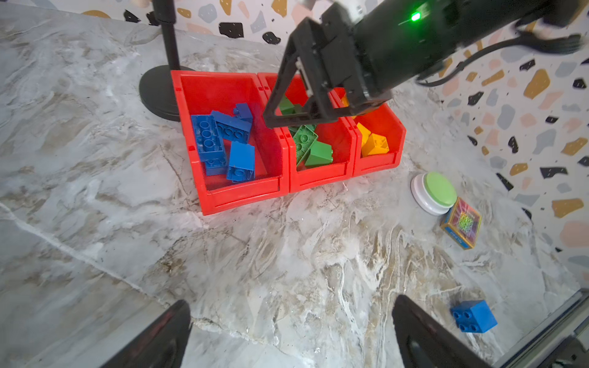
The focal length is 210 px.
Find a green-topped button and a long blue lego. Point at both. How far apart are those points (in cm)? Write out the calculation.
Green-topped button: at (440, 189), depth: about 40.3 cm
Long blue lego: at (234, 128), depth: about 32.5 cm
Gap across the image: about 39.2 cm
Depth gap = 40.3 - 32.5 = 7.8 cm
Straight-line distance = sqrt(gap across the image^2 + depth gap^2) = sqrt(39.2^2 + 7.8^2) = 40.0 cm
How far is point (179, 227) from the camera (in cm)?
26.5
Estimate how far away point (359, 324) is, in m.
0.28
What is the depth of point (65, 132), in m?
0.28
